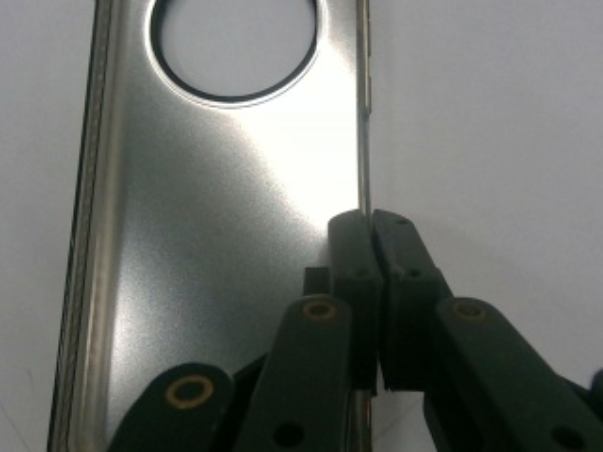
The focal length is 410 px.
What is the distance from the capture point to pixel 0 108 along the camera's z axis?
13.8cm

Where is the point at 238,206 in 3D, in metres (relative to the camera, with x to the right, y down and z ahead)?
(-0.015, -0.005, 0.099)

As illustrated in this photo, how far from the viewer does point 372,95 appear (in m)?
0.12

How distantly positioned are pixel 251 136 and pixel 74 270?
0.06 metres

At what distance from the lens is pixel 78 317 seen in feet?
0.33

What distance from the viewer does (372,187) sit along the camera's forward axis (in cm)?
10.3

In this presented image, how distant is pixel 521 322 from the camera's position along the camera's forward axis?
10.5 cm

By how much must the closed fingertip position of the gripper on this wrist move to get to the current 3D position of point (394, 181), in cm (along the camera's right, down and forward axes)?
(1.0, -1.9, 0.4)

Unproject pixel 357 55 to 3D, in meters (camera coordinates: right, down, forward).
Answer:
(0.016, -0.048, 0.114)

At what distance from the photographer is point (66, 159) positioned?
0.13m

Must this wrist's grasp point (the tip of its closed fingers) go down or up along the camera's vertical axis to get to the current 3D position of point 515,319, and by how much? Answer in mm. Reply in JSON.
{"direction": "down", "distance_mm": 19}

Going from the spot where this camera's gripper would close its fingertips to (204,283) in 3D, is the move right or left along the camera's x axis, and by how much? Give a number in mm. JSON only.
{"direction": "left", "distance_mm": 39}

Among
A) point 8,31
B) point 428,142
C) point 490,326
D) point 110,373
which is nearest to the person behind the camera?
point 490,326

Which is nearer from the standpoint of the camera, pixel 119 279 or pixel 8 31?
pixel 119 279

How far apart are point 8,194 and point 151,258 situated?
2.63 inches

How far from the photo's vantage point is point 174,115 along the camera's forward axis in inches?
4.18

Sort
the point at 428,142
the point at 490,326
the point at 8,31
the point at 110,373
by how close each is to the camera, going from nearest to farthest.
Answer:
the point at 490,326, the point at 110,373, the point at 428,142, the point at 8,31

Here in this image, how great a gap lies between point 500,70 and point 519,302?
69 millimetres

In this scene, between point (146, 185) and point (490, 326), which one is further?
point (146, 185)

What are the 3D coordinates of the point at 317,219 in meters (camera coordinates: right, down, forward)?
(0.004, -0.002, 0.097)

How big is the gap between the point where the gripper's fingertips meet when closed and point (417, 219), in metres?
0.02

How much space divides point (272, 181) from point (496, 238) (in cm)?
6.4

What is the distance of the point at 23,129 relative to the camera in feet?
0.45

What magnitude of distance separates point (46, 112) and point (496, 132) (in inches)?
5.51

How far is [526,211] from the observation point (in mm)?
110

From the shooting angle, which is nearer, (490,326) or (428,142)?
(490,326)
